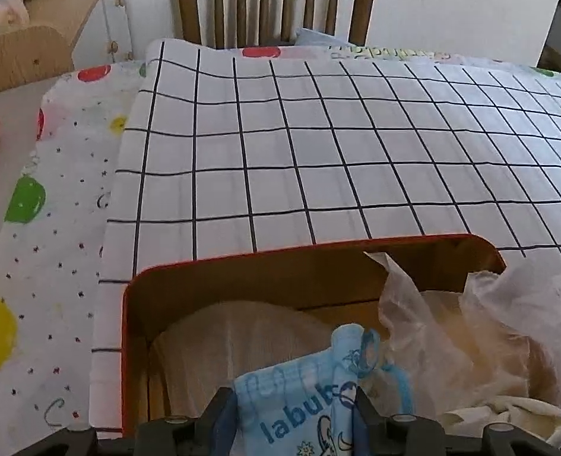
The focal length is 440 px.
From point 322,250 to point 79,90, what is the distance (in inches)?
13.78

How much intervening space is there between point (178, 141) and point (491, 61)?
0.418 m

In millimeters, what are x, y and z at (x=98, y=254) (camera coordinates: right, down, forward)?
(-120, 15, 276)

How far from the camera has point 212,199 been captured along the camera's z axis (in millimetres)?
310

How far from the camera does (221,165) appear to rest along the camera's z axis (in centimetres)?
33.3

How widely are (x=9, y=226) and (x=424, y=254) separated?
28.5 cm

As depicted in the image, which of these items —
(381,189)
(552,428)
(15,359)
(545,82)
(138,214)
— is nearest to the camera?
(552,428)

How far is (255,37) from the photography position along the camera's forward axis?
103.8 centimetres

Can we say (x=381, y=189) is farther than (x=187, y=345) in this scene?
Yes

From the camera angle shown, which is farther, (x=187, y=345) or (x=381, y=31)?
(x=381, y=31)

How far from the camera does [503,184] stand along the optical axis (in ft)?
1.111

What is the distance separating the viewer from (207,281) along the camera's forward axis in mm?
204

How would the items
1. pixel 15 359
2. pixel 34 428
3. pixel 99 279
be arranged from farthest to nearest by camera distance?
1. pixel 99 279
2. pixel 15 359
3. pixel 34 428

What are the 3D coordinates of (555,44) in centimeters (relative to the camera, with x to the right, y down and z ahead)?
(180.5, -131.0, 239.1)

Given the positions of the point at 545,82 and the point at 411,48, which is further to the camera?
the point at 411,48

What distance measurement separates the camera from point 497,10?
1117 millimetres

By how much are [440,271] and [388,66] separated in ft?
1.020

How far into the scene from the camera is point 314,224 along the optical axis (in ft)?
0.976

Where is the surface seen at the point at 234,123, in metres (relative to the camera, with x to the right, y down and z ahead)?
(-0.039, -0.089, 0.372)

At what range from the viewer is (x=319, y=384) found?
137mm

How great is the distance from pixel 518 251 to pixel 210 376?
0.233 meters

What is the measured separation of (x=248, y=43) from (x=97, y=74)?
0.681 metres

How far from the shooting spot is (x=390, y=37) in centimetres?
115.6
